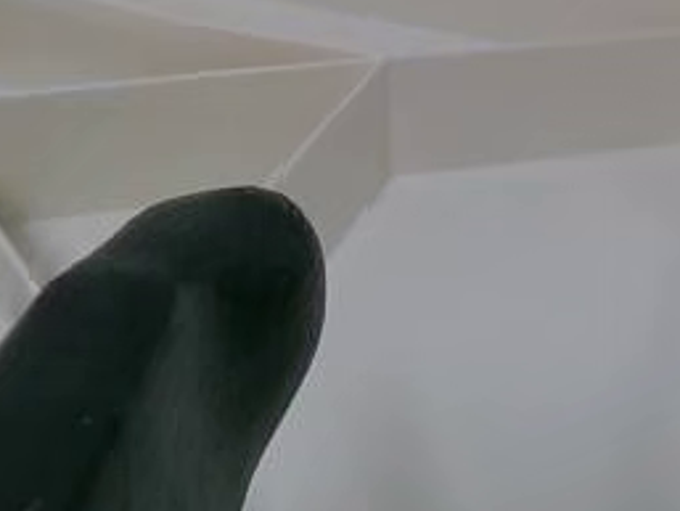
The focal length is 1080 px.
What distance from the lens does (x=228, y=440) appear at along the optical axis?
0.288 ft

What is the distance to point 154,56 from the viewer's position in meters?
0.27

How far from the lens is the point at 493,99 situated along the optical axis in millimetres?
237

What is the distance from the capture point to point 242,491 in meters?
0.09

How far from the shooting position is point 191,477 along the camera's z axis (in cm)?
8.0

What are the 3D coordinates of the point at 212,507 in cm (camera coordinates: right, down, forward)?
(-0.9, 1.8, 8.5)

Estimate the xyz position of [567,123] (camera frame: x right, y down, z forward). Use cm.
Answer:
(5.1, -3.0, 24.0)

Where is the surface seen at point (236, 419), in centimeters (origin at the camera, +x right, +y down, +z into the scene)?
(-0.8, 1.3, 9.0)

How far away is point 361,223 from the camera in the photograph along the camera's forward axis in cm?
23.0

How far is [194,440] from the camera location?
8.0 cm

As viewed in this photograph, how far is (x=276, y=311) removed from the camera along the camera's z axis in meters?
0.10

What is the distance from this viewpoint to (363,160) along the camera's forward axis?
0.23 metres
